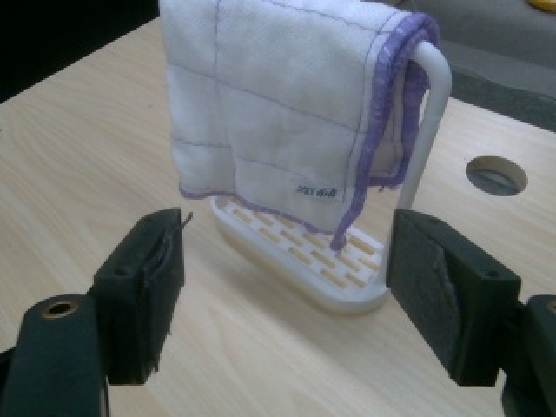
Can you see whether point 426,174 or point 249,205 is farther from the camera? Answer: point 426,174
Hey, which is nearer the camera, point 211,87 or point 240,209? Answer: point 211,87
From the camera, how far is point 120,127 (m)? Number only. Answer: 0.436
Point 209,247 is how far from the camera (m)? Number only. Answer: 0.324
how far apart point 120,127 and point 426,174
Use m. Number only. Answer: 0.339
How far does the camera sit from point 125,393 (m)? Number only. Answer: 0.254
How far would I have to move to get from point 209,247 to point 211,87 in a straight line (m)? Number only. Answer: 0.160
